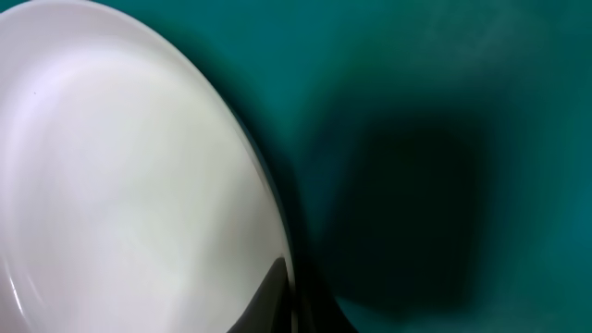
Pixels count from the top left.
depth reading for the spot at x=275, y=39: 95 mm
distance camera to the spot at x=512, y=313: 80 mm
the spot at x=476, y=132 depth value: 79 mm
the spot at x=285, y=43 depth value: 94 mm
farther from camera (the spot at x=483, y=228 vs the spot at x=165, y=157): The spot at x=165, y=157
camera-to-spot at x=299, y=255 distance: 101 mm
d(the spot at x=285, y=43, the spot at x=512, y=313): 101 mm
